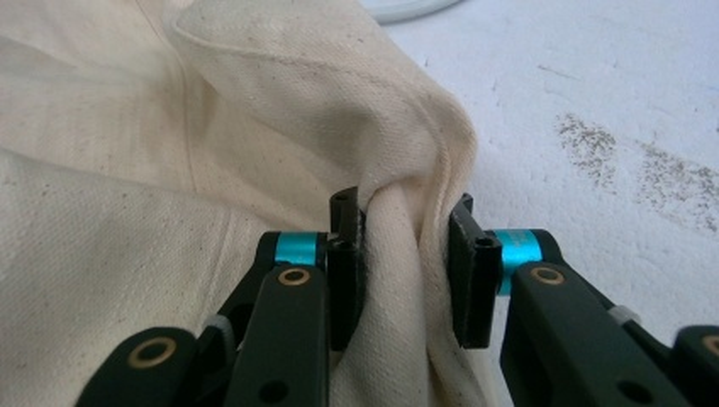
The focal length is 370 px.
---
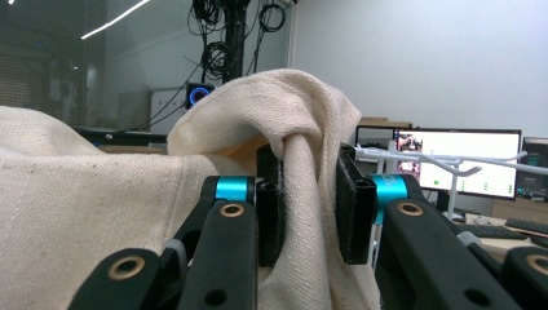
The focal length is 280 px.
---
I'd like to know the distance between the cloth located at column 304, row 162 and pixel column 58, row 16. 248.8 centimeters
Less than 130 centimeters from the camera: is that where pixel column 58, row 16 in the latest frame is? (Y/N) N
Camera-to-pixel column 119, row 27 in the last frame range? 210.8 centimeters
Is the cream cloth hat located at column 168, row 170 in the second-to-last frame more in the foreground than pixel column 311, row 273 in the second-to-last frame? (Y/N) N
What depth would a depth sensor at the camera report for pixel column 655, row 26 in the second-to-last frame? 14.4 centimeters
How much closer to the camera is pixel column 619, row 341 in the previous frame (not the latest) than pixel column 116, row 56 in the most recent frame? 206.6 centimeters
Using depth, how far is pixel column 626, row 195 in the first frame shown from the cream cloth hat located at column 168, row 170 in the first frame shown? 15.3 centimeters
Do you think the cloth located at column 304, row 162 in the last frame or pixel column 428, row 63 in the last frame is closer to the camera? The cloth located at column 304, row 162 in the last frame
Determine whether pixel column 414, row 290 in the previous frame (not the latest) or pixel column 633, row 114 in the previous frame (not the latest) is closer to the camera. Pixel column 414, row 290 in the previous frame (not the latest)
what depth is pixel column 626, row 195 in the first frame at 11.9 centimeters
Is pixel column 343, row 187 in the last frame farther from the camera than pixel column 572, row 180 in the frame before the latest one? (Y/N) N
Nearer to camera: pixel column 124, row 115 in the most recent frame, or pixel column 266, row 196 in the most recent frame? Pixel column 266, row 196 in the most recent frame
